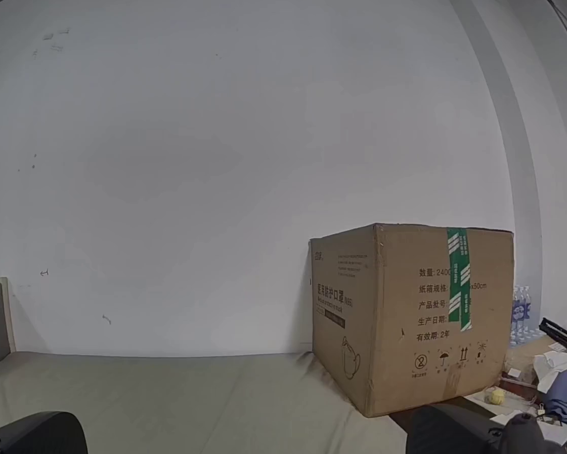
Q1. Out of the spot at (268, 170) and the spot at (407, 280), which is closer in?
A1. the spot at (407, 280)

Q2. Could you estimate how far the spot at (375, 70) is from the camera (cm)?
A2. 144.6cm

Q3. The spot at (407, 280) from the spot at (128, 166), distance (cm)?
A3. 119.3cm

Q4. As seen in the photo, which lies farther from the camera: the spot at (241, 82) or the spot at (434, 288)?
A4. the spot at (241, 82)

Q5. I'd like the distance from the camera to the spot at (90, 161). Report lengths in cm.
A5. 113.8cm

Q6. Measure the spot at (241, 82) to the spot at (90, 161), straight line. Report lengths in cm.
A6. 81.4cm

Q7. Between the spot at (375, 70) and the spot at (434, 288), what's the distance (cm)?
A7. 128.9cm

